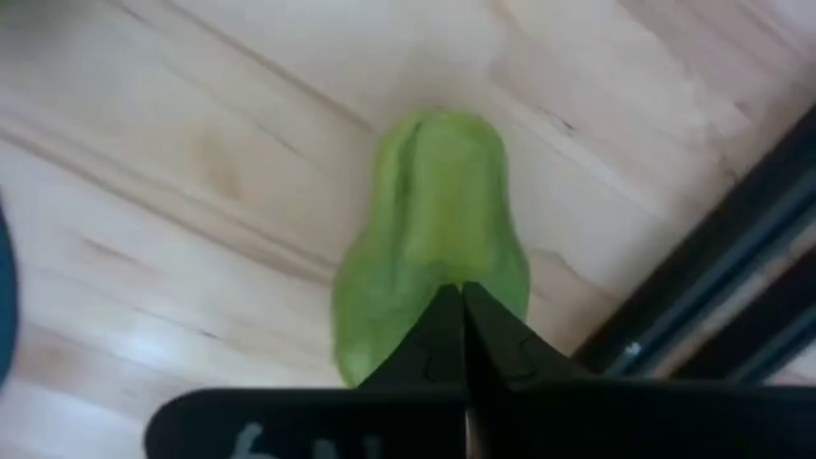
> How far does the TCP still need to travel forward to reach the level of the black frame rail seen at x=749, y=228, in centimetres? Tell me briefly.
The black frame rail seen at x=749, y=228: 6.2 centimetres.
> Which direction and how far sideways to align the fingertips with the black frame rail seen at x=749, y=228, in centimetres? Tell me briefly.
About 12.7 centimetres right.
